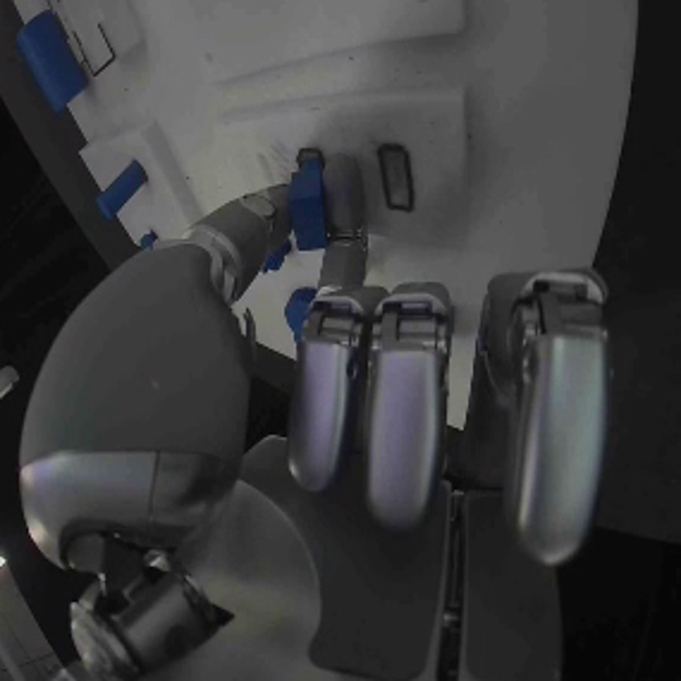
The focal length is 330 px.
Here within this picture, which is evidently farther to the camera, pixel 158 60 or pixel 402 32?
pixel 158 60

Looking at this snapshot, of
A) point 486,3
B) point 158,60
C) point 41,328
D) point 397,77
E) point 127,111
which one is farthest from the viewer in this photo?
point 41,328

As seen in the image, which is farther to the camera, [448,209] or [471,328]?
[471,328]

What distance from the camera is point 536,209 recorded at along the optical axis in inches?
4.03

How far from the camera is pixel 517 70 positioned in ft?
0.243

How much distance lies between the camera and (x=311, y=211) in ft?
0.360

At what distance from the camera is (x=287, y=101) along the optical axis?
11.3 cm

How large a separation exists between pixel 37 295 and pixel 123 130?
1.121 meters

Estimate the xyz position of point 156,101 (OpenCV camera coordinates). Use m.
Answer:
(-0.107, -0.111, 0.146)

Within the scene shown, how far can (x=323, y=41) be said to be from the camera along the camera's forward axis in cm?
8.3

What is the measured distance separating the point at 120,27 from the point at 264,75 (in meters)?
0.086

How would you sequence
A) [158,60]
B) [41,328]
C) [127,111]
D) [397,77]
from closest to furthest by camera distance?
[397,77]
[158,60]
[127,111]
[41,328]

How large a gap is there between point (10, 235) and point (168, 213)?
44.04 inches

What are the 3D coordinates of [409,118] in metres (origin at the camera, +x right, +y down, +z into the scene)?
(0.024, -0.055, 0.092)

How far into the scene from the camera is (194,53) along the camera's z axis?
112mm

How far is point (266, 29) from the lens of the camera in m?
0.086

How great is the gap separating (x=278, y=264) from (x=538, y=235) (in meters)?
0.135

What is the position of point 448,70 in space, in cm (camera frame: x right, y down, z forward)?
(3.6, -6.4, 8.3)

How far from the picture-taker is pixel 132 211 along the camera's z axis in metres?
0.239

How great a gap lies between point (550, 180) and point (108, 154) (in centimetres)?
28.4

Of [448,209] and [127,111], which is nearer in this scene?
[448,209]

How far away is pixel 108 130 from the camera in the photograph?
0.622 feet

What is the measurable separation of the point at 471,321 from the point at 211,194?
0.167 meters
